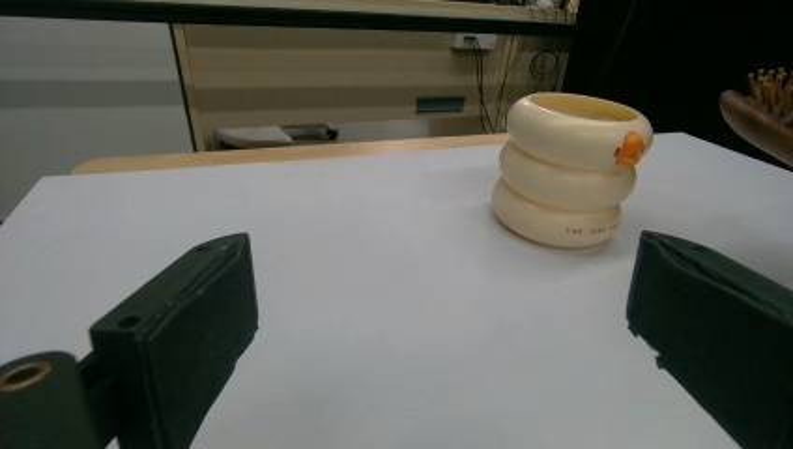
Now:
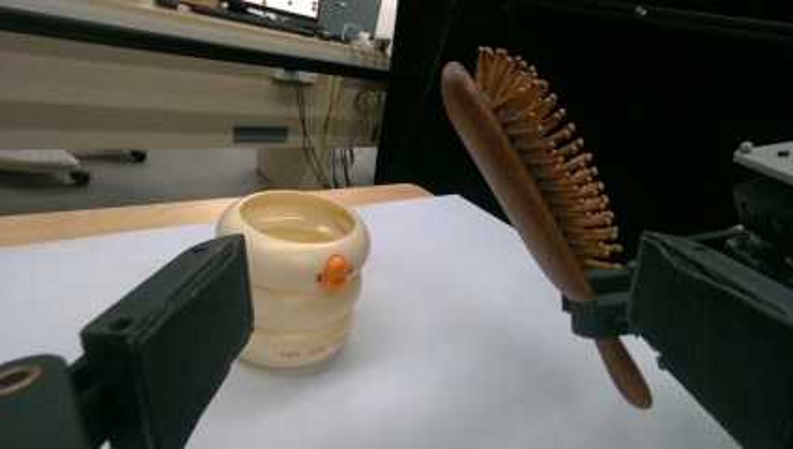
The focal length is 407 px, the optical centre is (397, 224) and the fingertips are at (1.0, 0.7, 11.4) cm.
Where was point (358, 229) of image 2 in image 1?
[642, 116]
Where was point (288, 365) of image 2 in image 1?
[566, 245]
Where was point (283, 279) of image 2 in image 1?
[577, 155]
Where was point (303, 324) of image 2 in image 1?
[588, 203]
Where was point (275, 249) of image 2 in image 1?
[575, 125]
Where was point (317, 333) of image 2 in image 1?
[599, 215]
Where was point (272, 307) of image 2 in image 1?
[556, 185]
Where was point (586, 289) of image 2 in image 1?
out of view
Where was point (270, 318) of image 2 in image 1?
[555, 195]
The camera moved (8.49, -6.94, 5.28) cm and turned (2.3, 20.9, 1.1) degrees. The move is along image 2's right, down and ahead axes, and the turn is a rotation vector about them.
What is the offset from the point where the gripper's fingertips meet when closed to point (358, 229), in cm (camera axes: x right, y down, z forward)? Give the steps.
Same point in image 1: (642, 116)
Lens distortion: small
Without the rotation = (642, 116) rotated by (-2.3, -20.9, -1.1) degrees = (467, 143)
Shift in x = 467 - 358 = 109 px
Pixels from centre = 467 - 397 = 70 px
Depth = (focal length · move right - pixels from centre · move ahead) / shift = (407 · 8.49 - 70 · 5.28) / 109 = (3455.43 - 369.6) / 109 = 3085.83 / 109 = 28.3 cm
Right of the camera = (x - centre x) · depth / focal length = (358 - 397) · 28.3 / 407 = -2.7 cm
Down from the camera = (y - centre y) · depth / focal length = (229 - 224) · 28.3 / 407 = 0.3 cm
From the fingertips = (right, down, depth) - fingertips = (-2.7, 0.3, 28.3) - (1.0, 0.7, 11.4) = (-3.7, -0.4, 16.9) cm
If I closed now, would that point be between the fingertips? no
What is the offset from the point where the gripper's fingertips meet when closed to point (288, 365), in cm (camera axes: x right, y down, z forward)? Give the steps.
Same point in image 1: (566, 245)
Lens distortion: small
Without the rotation = (566, 245) rotated by (-2.3, -20.9, -1.1) degrees = (409, 258)
Shift in x = 409 - 288 = 121 px
Pixels from centre = 409 - 397 = 12 px
Depth = (focal length · move right - pixels from centre · move ahead) / shift = (407 · 8.49 - 12 · 5.28) / 121 = (3455.43 - 63.36) / 121 = 3392.07 / 121 = 28.0 cm
Right of the camera = (x - centre x) · depth / focal length = (288 - 397) · 28.0 / 407 = -7.5 cm
Down from the camera = (y - centre y) · depth / focal length = (365 - 224) · 28.0 / 407 = 9.7 cm
From the fingertips = (right, down, depth) - fingertips = (-7.5, 9.7, 28.0) - (1.0, 0.7, 11.4) = (-8.5, 9.0, 16.6) cm
If I closed now, would that point be between the fingertips? no
